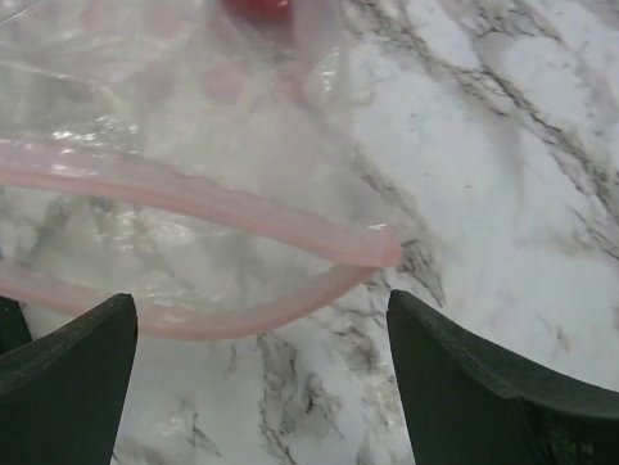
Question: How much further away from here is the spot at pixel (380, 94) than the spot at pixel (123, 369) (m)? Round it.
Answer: 0.17m

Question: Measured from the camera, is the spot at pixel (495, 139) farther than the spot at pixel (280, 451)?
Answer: yes

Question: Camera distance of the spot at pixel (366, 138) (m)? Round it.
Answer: 0.30m

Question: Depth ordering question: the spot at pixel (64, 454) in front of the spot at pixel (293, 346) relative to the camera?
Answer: yes

